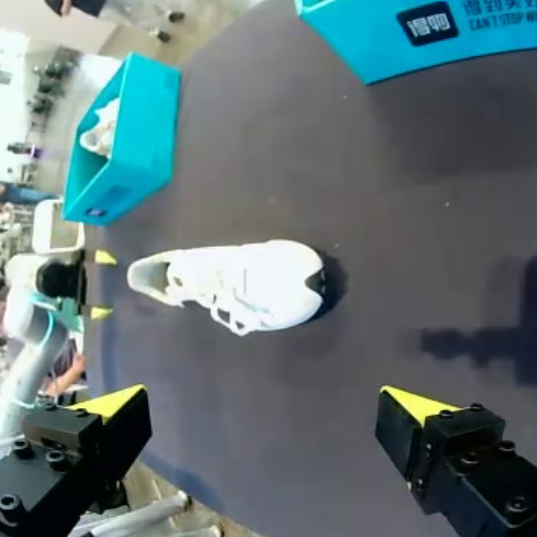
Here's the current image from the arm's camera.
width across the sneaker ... 0.10 m
